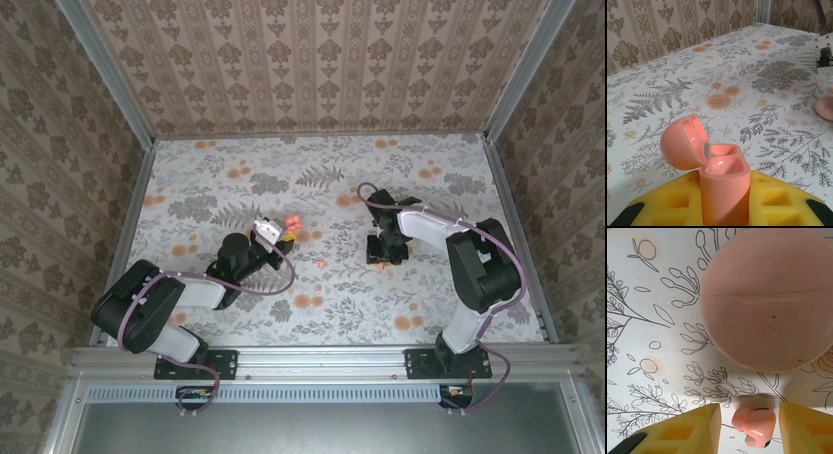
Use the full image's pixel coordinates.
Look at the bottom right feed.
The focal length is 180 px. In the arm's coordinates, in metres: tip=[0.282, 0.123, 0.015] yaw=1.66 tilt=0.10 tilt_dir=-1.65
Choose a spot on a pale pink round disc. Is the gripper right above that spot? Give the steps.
Pale pink round disc: at (775, 298)
Going straight down, the gripper lands at: (750, 407)
Offset right in the picture ≈ 0.009 m
Offset up in the picture ≈ 0.059 m
Picture right, in the arm's axes = (cos(yaw), sin(yaw)) = (cos(1.66), sin(1.66)) = (-0.089, 0.996)
Picture up, in the arm's axes = (-sin(yaw), cos(yaw)) = (-0.996, -0.089)
Move = offset right · picture right + offset up · picture up = 0.009 · (-0.089, 0.996) + 0.059 · (-0.996, -0.089) = (-0.060, 0.004) m
Goal = tip + move = (0.282, 0.123) + (-0.060, 0.004) = (0.222, 0.127) m
Length of the move = √((-0.060)² + 0.004²) = 0.060 m
Lined up (within 0.02 m)? 0.060 ≥ 0.02, so no
